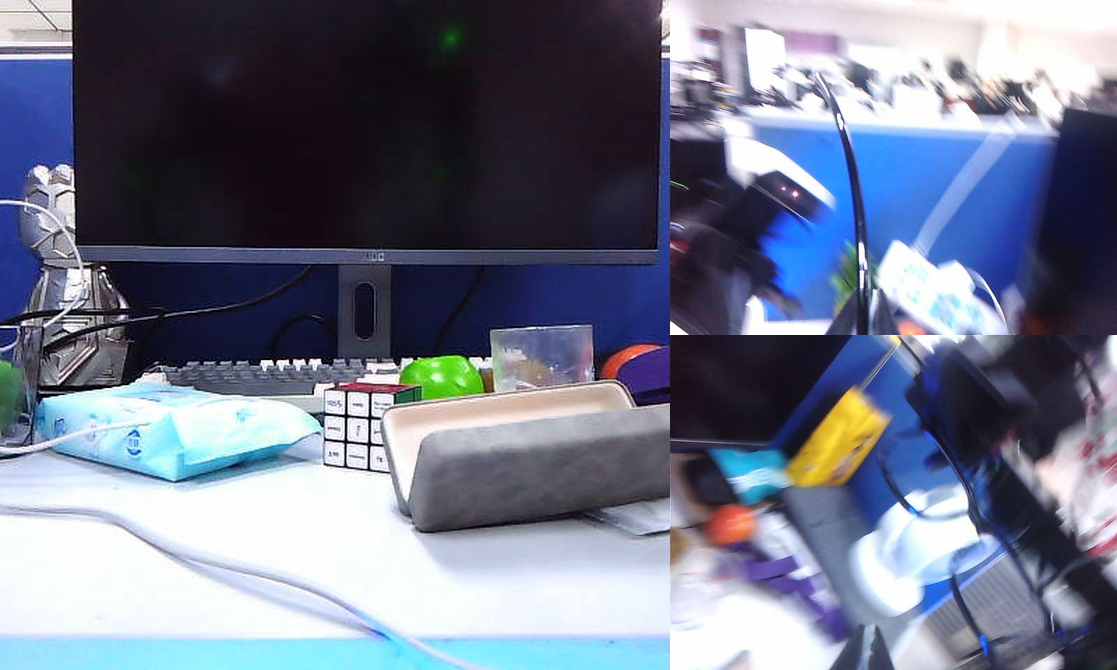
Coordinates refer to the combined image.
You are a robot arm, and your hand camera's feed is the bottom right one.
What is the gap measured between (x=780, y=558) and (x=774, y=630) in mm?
118

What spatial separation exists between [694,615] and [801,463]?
42.1cm

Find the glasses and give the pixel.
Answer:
(950, 503)

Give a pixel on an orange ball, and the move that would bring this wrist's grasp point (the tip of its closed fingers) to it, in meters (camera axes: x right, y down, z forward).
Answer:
(731, 524), offset (-0.275, -0.003, 0.446)

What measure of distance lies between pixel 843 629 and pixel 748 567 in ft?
0.740

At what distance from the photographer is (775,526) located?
61.3cm

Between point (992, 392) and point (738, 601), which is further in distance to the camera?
point (738, 601)

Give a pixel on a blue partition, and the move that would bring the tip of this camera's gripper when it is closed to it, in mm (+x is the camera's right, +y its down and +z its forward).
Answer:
(832,378), offset (-147, -329, 647)

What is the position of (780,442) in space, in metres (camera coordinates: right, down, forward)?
(-0.304, -0.155, 0.813)

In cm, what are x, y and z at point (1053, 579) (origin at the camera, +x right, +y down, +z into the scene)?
(15.0, 7.4, 31.0)

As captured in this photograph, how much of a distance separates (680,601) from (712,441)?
23.4cm

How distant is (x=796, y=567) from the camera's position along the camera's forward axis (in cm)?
58.1

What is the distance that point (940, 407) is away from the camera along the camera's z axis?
0.186 metres

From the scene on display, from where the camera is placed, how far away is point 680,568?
487 millimetres

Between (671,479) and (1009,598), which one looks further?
(1009,598)

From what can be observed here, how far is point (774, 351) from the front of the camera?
40.7 centimetres

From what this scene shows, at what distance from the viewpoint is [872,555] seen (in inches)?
28.67

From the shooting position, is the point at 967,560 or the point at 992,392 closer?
the point at 992,392

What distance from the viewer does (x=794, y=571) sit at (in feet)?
1.885

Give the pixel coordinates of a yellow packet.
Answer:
[838, 440]

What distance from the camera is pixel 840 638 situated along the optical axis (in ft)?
2.043
